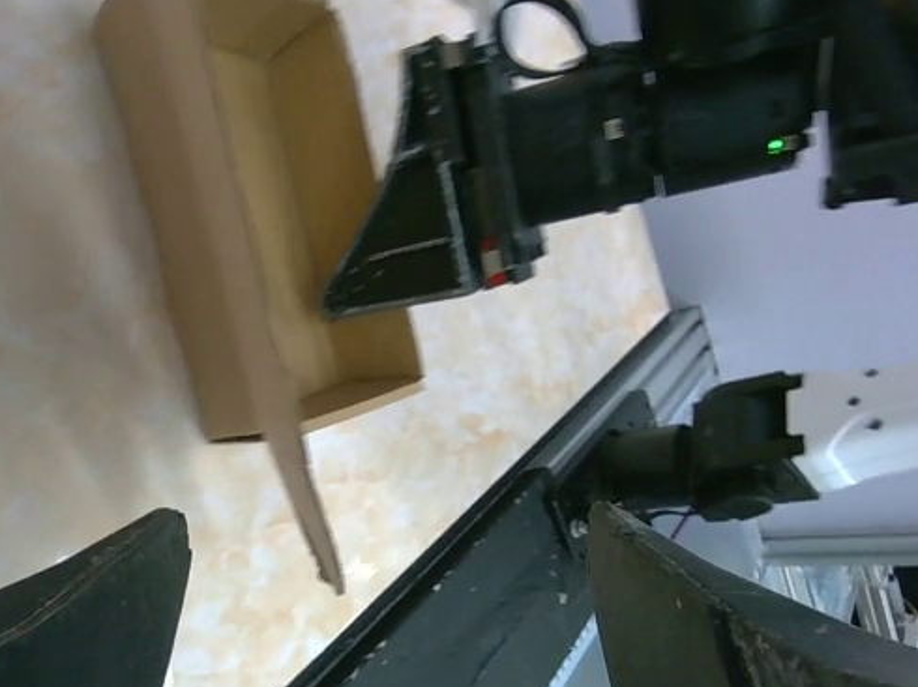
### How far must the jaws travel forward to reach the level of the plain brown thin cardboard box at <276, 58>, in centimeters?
28.5 cm

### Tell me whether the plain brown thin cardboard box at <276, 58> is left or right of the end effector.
left

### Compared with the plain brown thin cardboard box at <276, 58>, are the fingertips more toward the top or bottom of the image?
bottom

